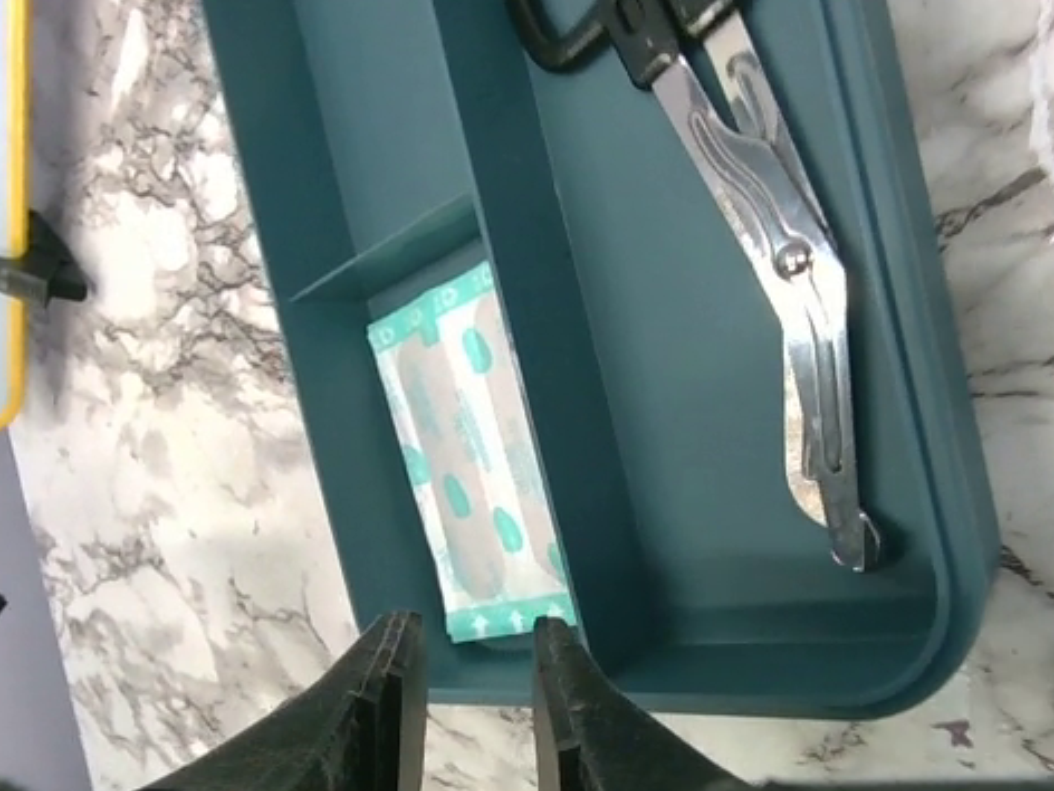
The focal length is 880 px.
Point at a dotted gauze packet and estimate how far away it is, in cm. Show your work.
Pixel: (445, 347)
Edge pixels: (426, 293), (517, 634)
Size in pixels = sqrt((517 - 426)^2 + (634 - 293)^2) = 353 px
Physical size: about 9.0 cm
Distance = focal length * physical size / size in pixels = 880 * 9.0 / 353 = 22.4 cm
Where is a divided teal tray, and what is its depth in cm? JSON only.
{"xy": [409, 153], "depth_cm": 21.9}
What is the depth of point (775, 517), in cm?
17.0
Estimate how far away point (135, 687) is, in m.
0.45
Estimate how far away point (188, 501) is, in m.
0.36
